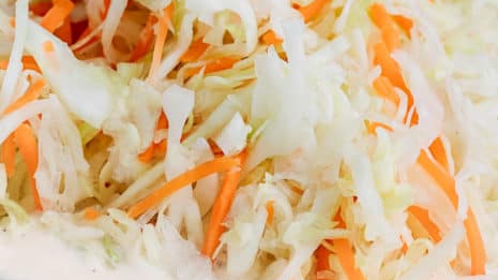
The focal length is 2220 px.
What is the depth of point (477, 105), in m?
0.775
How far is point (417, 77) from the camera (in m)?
0.754
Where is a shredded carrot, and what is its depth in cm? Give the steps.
Location: (179, 183)
Opposite edges: (127, 212), (230, 157)
Size in pixels = sqrt((230 - 127)**2 + (212 - 157)**2) = 117 px
Physical size ~ 3.8 cm
Distance = focal length * physical size / size in pixels = 2220 * 3.8 / 117 = 72.1 cm
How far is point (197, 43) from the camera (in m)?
0.753
